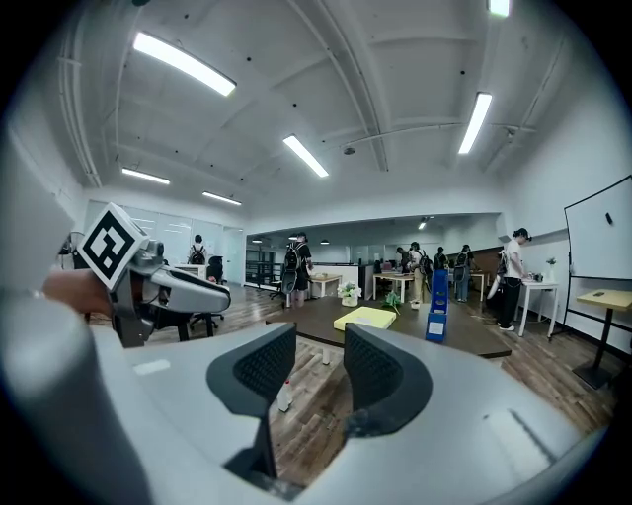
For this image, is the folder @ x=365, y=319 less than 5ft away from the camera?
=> Yes
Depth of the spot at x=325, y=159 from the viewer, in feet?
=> Somewhere near 11ft.
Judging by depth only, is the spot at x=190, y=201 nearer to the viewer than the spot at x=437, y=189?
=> No
